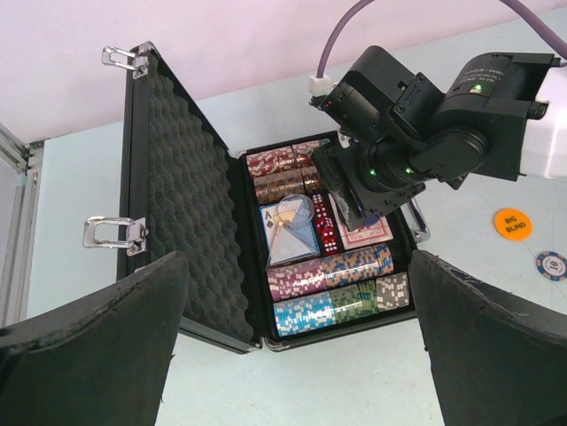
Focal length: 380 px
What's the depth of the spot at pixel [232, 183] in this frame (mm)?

545

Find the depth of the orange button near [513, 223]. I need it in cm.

50.7

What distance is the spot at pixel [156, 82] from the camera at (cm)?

41.6

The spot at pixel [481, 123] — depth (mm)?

242

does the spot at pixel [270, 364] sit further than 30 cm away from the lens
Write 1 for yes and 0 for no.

1

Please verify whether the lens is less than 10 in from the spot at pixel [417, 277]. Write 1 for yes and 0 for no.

1

